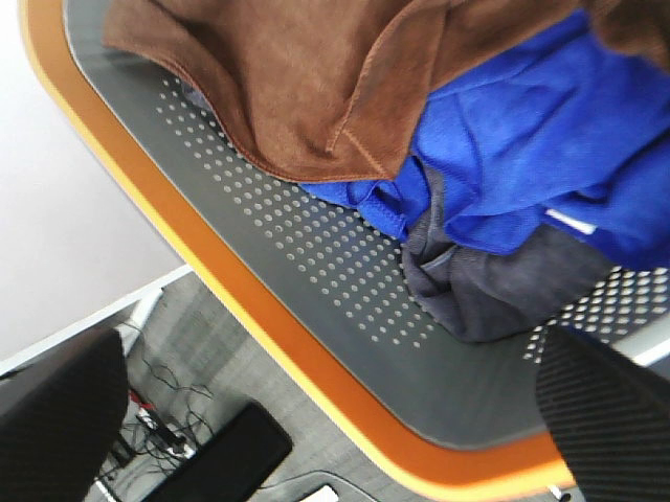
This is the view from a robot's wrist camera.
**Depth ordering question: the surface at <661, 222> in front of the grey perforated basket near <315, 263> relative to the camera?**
Yes.

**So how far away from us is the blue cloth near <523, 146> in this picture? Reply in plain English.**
About 284 mm from the camera.

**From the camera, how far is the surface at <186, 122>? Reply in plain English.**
352 mm from the camera.

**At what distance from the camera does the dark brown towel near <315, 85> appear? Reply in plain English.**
I'd estimate 315 mm.

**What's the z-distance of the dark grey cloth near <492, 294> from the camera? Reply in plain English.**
Close to 326 mm.

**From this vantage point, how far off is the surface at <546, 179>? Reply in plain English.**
Looks like 281 mm.

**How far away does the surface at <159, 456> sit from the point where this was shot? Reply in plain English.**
1676 mm, roughly.

